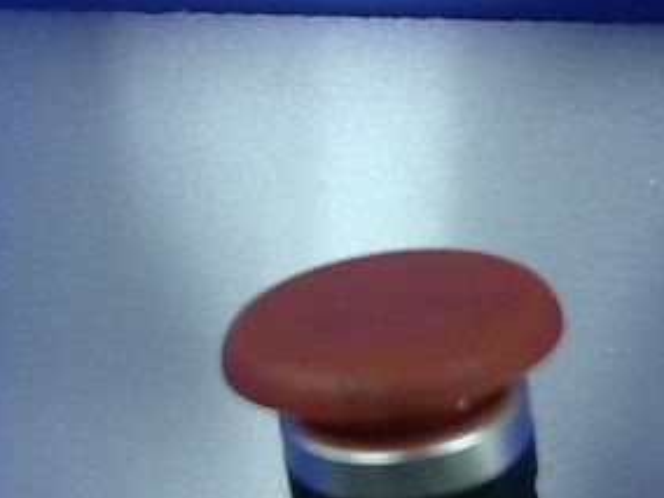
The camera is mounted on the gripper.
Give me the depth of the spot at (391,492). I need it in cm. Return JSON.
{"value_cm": 12.9}

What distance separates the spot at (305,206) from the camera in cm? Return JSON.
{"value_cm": 21.3}

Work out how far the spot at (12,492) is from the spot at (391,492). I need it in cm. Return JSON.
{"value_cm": 11.7}

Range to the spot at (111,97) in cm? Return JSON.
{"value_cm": 20.8}

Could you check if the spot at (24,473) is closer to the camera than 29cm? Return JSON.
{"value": true}

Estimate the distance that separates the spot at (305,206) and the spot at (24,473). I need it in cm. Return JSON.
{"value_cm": 7.8}

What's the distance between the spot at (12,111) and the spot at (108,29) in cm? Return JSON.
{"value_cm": 2.4}

